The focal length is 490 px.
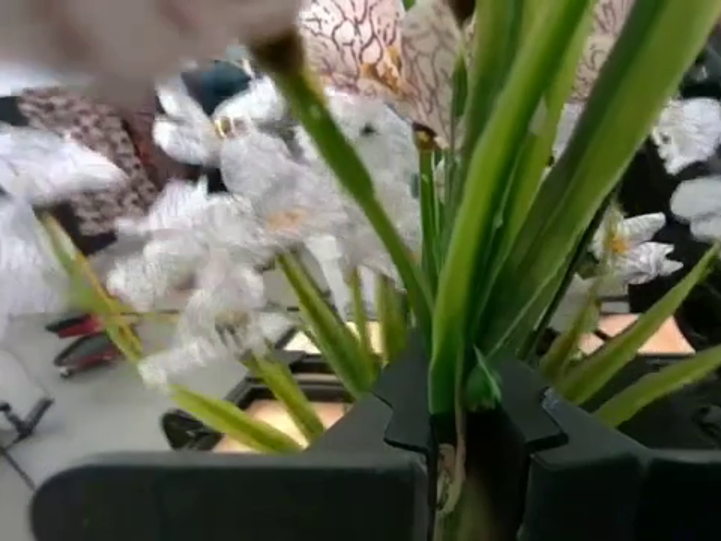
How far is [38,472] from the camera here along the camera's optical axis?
210.6 centimetres

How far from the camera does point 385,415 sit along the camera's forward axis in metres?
0.067

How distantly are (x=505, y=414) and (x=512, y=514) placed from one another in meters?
0.014

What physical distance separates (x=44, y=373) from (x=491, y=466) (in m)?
3.483

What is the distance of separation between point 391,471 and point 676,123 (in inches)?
9.15

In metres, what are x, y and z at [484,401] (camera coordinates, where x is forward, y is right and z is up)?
(0.075, 0.020, -0.021)

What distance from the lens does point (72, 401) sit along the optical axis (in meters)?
2.583

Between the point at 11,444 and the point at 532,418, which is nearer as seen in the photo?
the point at 532,418

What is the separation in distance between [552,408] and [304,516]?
0.045 m

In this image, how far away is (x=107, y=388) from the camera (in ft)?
8.586

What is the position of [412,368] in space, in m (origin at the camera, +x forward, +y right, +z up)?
(0.083, 0.009, -0.017)

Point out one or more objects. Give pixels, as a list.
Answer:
- white spray (458, 376)

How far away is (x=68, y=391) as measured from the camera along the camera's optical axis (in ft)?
8.871

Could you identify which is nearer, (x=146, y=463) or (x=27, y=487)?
(x=146, y=463)

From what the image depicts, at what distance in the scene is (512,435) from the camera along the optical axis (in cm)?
6.4

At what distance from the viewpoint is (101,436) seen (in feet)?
7.265

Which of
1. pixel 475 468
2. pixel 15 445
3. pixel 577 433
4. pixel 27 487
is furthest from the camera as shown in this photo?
pixel 15 445

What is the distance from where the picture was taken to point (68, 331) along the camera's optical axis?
2958mm
